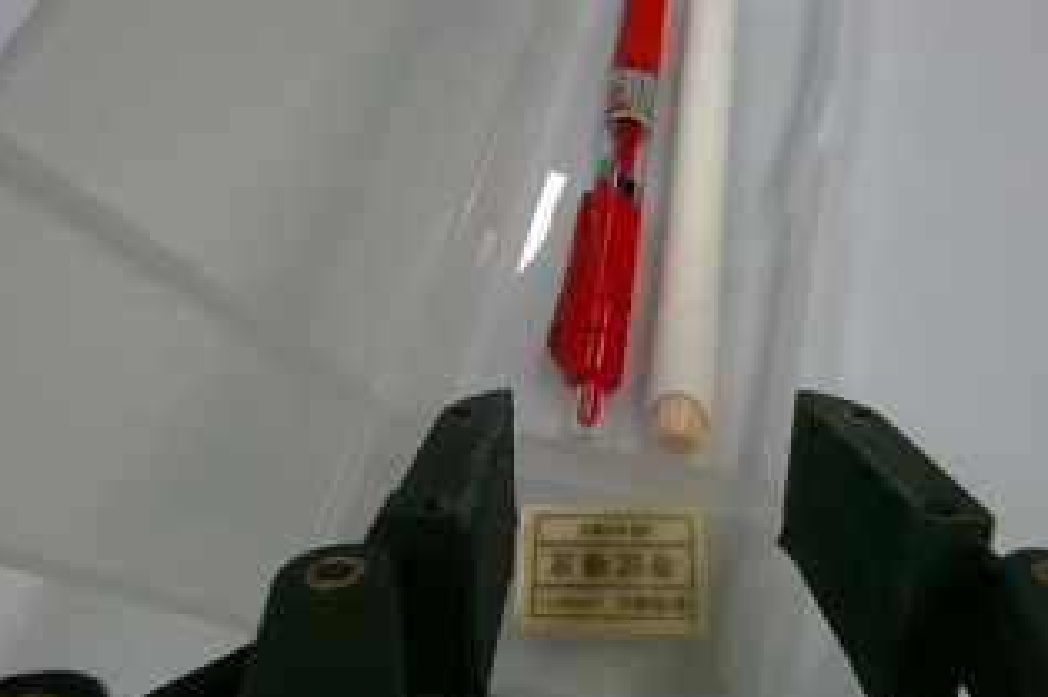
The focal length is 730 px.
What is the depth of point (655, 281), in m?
0.16
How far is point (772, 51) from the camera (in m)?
0.19
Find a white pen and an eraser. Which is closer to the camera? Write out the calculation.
White pen: pixel (692, 218), depth ≈ 15.6 cm
Eraser: pixel (612, 568), depth ≈ 12.4 cm
Comparison: 12.4 < 15.6
Answer: eraser
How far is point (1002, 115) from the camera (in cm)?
17.6
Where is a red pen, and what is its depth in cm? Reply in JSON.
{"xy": [609, 251], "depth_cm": 15.5}
